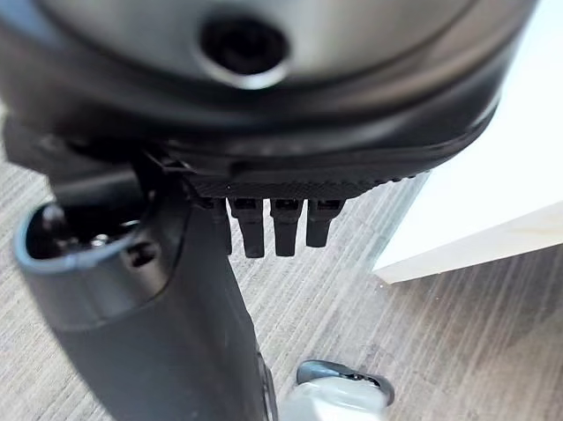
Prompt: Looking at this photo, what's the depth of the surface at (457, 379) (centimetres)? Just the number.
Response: 57.9

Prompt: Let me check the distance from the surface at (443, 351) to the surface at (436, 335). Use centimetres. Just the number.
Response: 3.8

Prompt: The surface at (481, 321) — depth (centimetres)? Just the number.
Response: 61.7

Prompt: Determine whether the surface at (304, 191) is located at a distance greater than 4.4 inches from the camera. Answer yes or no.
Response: No

